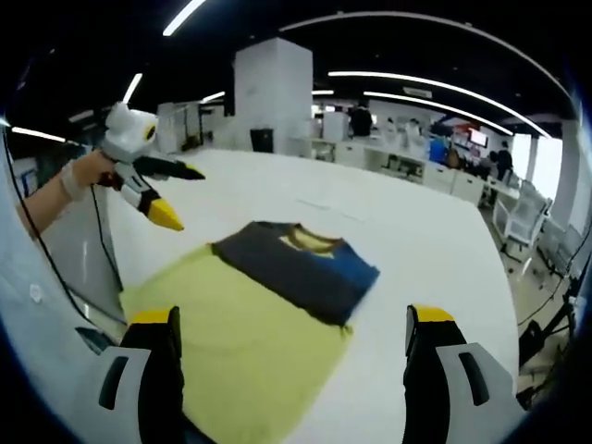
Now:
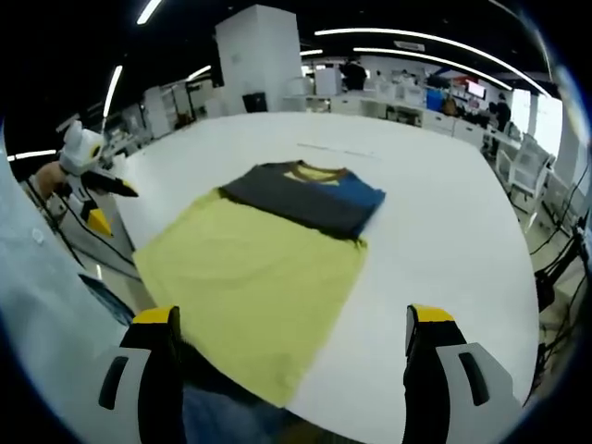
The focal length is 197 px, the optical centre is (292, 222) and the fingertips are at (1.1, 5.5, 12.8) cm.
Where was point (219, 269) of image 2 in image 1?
[204, 336]
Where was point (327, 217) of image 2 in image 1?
[317, 297]
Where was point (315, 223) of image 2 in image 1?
[304, 302]
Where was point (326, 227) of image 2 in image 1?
[314, 307]
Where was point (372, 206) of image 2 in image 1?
[364, 288]
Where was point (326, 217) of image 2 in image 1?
[315, 297]
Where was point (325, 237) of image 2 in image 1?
[311, 319]
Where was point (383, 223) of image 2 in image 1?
[373, 305]
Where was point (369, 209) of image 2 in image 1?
[361, 291]
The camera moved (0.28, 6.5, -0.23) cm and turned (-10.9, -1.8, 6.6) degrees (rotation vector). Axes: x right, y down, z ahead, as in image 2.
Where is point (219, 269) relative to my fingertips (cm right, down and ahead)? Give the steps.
Match in image 1: (204, 336)
Lens distortion: too large to triangulate
Estimated depth ≈ 26.6 cm
Right of the camera ≈ -10.5 cm
Down from the camera ≈ 6.9 cm
Offset = (right, down, depth) - fingertips = (-10.5, 6.9, 26.6) - (1.1, 5.5, 12.8) = (-11.6, 1.4, 13.8) cm
If I closed now, would that point be between the fingertips? no
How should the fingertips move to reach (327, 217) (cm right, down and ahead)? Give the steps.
Match in image 1: (317, 297)
Lens distortion: too large to triangulate
Estimated depth ≈ 31.7 cm
Right of the camera ≈ 5.8 cm
Down from the camera ≈ -0.7 cm
Offset = (right, down, depth) - fingertips = (5.8, -0.7, 31.7) - (1.1, 5.5, 12.8) = (4.7, -6.2, 18.9) cm
If I closed now, would that point be between the fingertips? no
